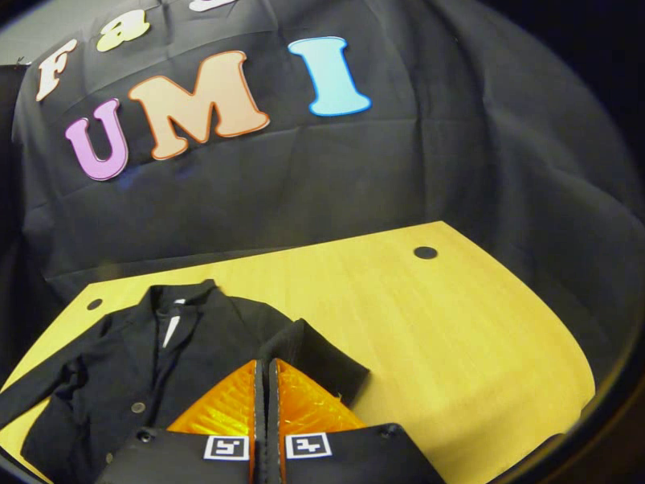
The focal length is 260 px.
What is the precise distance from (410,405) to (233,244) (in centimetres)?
70.2

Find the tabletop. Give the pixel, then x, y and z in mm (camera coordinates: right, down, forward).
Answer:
[425,252], at (227, 20, 549)

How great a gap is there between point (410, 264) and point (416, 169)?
34.8cm

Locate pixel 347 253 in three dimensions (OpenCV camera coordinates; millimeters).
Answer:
(56, 27, 588)

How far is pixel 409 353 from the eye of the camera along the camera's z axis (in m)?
0.312

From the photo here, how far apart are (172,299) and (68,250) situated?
2.386 feet

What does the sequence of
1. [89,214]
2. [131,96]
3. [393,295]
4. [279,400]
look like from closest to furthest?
[279,400], [393,295], [131,96], [89,214]

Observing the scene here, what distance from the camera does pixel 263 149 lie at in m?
0.675

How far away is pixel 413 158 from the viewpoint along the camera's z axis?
68.7 centimetres

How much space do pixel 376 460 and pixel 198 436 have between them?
58 millimetres

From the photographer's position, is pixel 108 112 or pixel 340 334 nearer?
pixel 340 334

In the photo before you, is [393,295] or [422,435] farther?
[393,295]

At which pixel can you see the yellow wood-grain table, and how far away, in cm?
(458, 338), 32.3 cm

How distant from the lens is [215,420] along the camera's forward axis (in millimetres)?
71

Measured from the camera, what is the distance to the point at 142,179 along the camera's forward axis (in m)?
0.670

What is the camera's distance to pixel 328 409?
8.8cm

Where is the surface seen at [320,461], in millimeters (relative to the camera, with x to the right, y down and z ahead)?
(5, 70, 50)

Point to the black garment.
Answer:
[128, 369]

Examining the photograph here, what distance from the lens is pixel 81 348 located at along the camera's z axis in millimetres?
315

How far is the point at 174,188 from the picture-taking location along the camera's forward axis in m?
0.696
